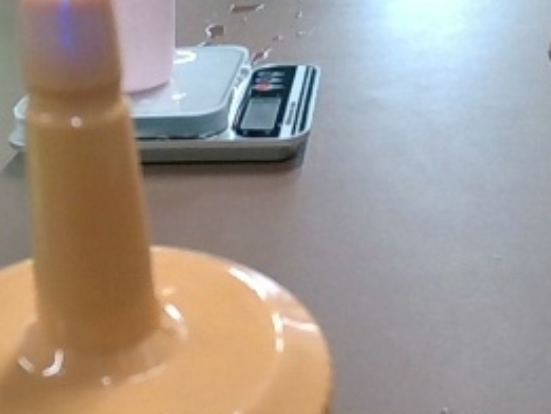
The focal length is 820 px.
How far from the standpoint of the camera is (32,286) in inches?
3.67

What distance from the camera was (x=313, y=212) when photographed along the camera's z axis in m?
0.477

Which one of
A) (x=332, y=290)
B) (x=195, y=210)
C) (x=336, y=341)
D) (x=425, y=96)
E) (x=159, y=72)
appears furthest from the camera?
(x=425, y=96)

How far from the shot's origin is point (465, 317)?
37.8cm

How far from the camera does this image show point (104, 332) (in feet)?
0.270

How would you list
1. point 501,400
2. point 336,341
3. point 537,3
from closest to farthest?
point 501,400 < point 336,341 < point 537,3

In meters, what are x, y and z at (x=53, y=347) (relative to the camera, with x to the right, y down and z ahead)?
(-0.023, 0.015, 0.083)

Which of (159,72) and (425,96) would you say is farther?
(425,96)

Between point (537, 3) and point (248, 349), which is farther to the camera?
point (537, 3)

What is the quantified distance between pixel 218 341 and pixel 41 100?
0.104 ft

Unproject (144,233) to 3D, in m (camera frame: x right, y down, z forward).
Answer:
(-0.014, 0.003, 0.085)

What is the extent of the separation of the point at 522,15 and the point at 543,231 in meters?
0.404

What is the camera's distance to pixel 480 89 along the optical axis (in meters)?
0.637

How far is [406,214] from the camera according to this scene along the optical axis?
46.9 centimetres

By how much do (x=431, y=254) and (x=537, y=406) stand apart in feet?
0.398

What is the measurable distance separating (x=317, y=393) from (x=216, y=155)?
18.05 inches

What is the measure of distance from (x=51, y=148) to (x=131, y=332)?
0.068 ft

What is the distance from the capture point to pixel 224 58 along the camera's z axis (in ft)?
2.061

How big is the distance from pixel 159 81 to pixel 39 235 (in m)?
0.496

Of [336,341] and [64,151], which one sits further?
[336,341]

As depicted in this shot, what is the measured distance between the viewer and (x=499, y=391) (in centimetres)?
33.2

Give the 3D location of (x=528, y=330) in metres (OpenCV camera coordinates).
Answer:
(0.112, 0.055, 0.368)

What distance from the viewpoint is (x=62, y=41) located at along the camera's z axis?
74 millimetres
